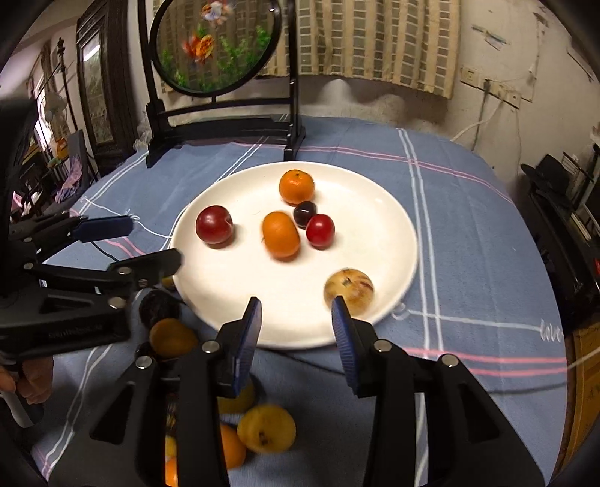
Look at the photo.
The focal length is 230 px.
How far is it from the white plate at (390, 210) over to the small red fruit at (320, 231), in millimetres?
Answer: 94 millimeters
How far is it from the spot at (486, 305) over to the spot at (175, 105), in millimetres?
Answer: 1560 millimeters
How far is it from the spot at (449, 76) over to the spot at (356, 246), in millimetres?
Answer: 836 millimeters
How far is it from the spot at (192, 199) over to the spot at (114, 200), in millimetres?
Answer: 203 millimeters
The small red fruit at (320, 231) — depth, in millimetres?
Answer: 222 millimeters
